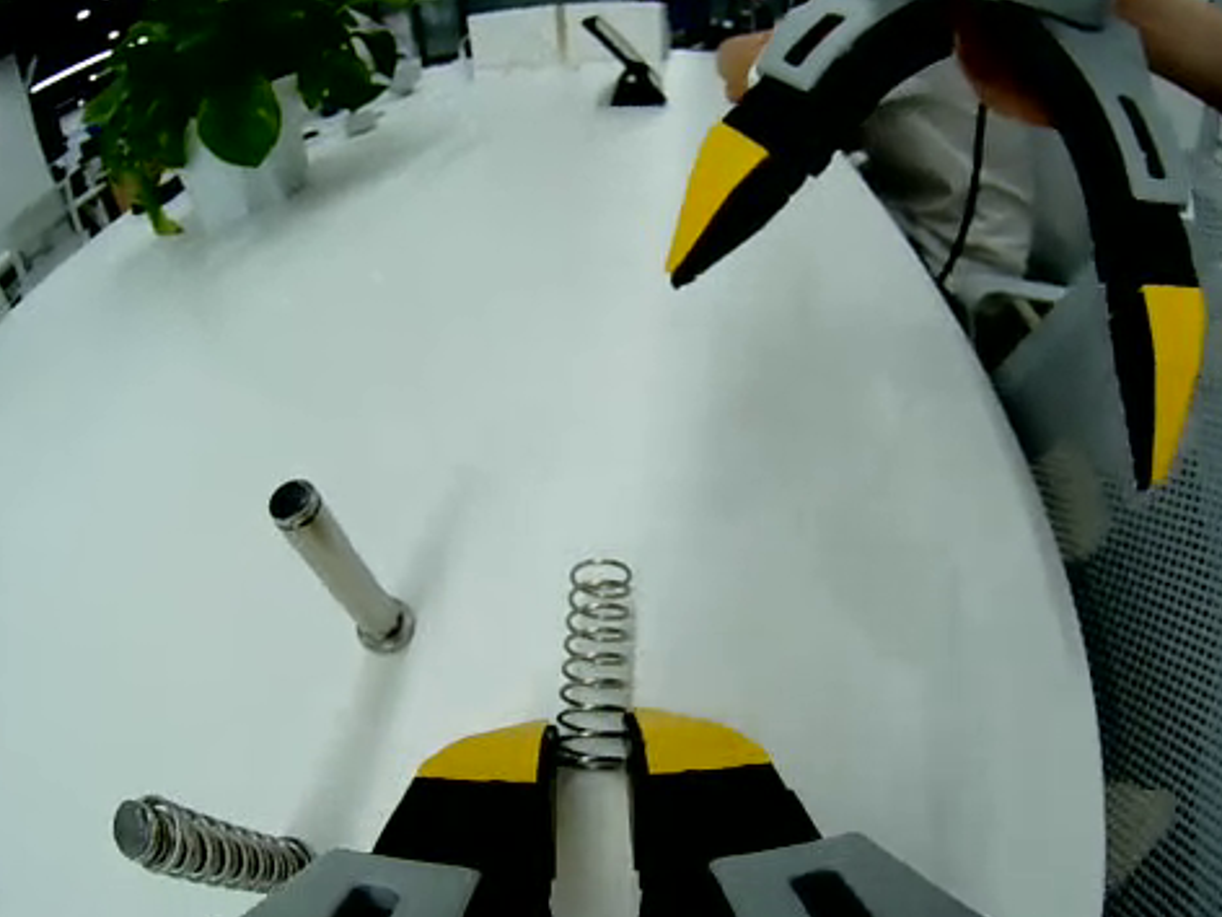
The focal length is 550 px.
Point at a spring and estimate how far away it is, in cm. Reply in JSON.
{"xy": [594, 690], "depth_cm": 13.0}
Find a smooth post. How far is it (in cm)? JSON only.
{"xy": [301, 511], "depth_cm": 10.2}
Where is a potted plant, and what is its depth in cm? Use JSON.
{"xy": [208, 71], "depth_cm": 27.9}
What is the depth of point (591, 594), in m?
0.149
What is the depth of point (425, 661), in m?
0.139
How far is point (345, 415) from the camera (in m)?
0.211
